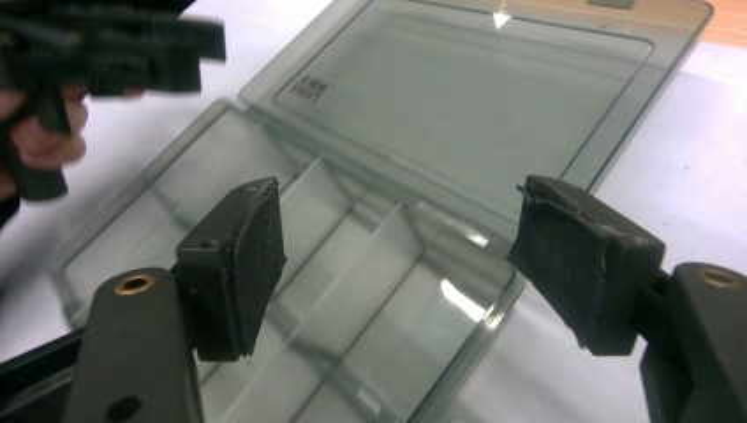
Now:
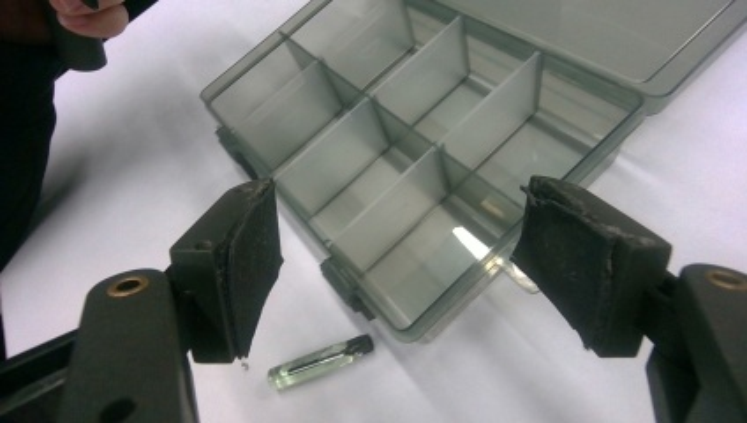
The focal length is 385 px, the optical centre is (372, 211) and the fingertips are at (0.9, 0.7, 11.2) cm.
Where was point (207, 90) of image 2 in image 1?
[55, 262]
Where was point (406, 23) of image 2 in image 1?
[282, 154]
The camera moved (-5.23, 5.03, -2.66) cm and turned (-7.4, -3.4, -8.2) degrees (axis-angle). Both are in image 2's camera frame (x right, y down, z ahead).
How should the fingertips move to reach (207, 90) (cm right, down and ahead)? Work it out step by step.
Same point in image 1: (55, 262)
Lens distortion: small
Without the rotation = (55, 262) rotated by (7.4, 3.4, 8.2) degrees = (92, 169)
Disparity in x = 92 - 207 = -115 px
Pixels from centre = 92 - 372 = -280 px
Depth = (focal length × move right - pixels from centre × move ahead) / disparity = (385 × (-5.23) - (-280) × (-2.66)) / (-115) = (-2013.55 - 744.8) / (-115) = -2758.35 / (-115) = 24.0 cm
Right of the camera = (x - centre x) × depth / focal length = (207 - 372) × 24.0 / 385 = -10.3 cm
Down from the camera = (y - centre y) × depth / focal length = (90 - 211) × 24.0 / 385 = -7.5 cm
From the fingertips = (right, down, depth) - fingertips = (-10.3, -7.5, 24.0) - (0.9, 0.7, 11.2) = (-11.2, -8.2, 12.8) cm
Between the fingers? no
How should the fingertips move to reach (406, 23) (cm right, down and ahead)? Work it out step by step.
Same point in image 1: (282, 154)
Lens distortion: small
Without the rotation = (282, 154) rotated by (7.4, 3.4, 8.2) degrees = (316, 92)
Disparity in x = 316 - 406 = -90 px
Pixels from centre = 316 - 372 = -56 px
Depth = (focal length × move right - pixels from centre × move ahead) / disparity = (385 × (-5.23) - (-56) × (-2.66)) / (-90) = (-2013.55 - 148.96) / (-90) = -2162.51 / (-90) = 24.0 cm
Right of the camera = (x - centre x) × depth / focal length = (406 - 372) × 24.0 / 385 = 2.1 cm
Down from the camera = (y - centre y) × depth / focal length = (23 - 211) × 24.0 / 385 = -11.7 cm
From the fingertips = (right, down, depth) - fingertips = (2.1, -11.7, 24.0) - (0.9, 0.7, 11.2) = (1.2, -12.4, 12.8) cm
Between the fingers? no
